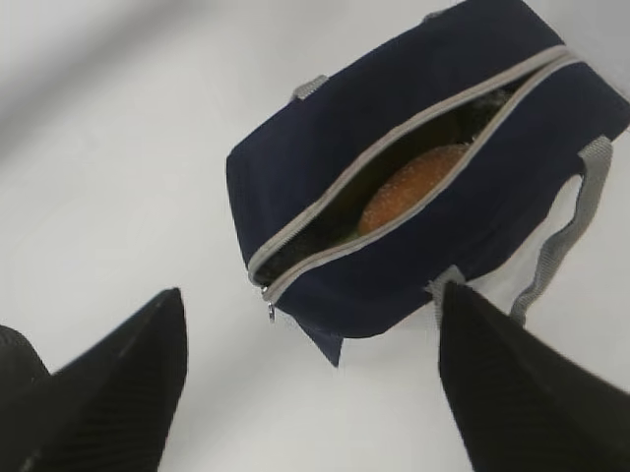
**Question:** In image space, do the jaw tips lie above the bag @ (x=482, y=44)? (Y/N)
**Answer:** N

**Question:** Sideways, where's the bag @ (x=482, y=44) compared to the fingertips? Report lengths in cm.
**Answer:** 10.5 centimetres to the right

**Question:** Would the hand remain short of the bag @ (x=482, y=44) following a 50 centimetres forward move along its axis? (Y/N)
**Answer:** N

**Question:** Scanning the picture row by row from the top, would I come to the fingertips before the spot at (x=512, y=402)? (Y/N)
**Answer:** Y

